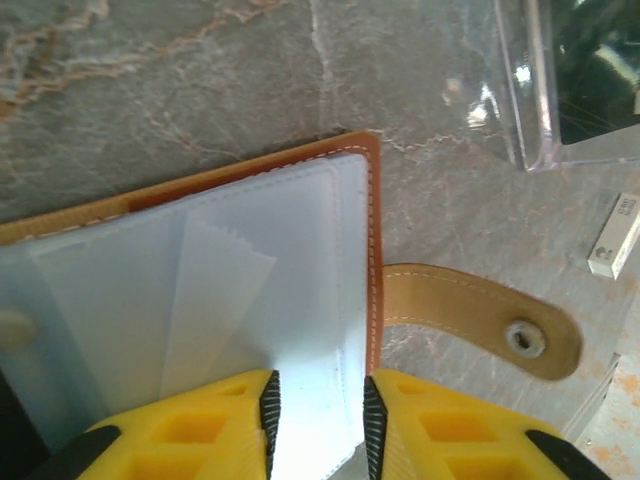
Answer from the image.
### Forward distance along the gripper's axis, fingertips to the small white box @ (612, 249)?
Approximately 0.171 meters.

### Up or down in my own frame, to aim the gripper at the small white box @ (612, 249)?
Down.

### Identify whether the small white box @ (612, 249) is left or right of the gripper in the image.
right

